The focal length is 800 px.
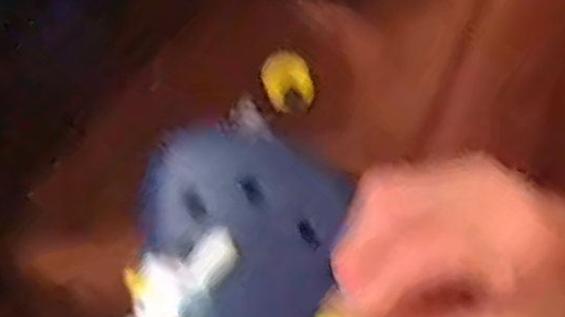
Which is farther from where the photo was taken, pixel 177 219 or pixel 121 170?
pixel 121 170

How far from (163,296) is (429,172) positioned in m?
0.114

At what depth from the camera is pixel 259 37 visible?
42.7cm

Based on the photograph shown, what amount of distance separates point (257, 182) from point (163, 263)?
5.3 cm

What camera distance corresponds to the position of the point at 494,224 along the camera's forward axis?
0.928 feet

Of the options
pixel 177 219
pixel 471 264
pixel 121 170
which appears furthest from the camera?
pixel 121 170

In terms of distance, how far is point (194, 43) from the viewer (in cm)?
42.7

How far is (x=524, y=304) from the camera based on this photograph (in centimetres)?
28.4

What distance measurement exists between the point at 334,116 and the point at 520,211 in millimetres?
151

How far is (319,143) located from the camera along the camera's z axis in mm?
417

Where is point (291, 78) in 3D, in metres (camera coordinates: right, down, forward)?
(0.005, -0.042, 0.421)

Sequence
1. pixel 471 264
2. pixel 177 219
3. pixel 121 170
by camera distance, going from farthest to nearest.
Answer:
pixel 121 170 → pixel 177 219 → pixel 471 264

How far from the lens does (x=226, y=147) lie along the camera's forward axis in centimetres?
35.8

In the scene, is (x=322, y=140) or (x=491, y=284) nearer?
(x=491, y=284)

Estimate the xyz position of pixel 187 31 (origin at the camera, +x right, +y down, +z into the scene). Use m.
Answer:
(-0.050, -0.068, 0.427)

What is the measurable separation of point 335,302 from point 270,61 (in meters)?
0.165

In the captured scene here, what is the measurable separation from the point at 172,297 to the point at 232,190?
54 mm

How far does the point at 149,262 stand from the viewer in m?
0.332

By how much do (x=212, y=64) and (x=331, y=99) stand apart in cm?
6.6

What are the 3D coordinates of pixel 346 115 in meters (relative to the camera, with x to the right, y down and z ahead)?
(0.034, -0.023, 0.421)

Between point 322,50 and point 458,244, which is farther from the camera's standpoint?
point 322,50

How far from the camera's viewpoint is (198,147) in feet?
1.180

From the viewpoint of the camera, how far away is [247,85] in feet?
1.404
